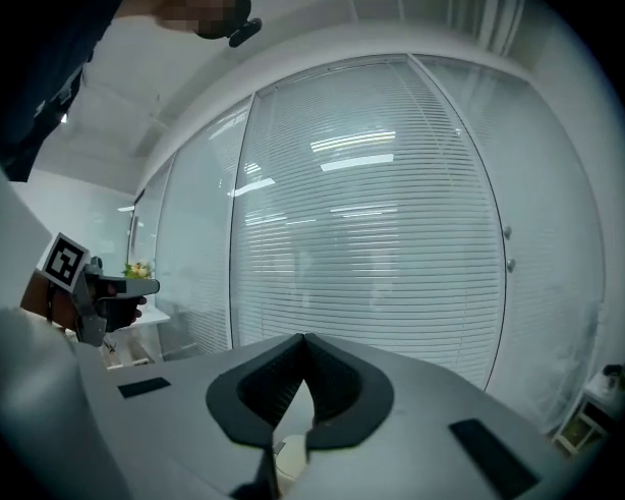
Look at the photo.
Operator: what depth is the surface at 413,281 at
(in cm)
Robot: 41.3
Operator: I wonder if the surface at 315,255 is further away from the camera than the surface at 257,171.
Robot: No.
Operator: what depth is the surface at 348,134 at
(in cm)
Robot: 52.0
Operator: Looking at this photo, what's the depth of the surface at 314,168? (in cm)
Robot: 55.4
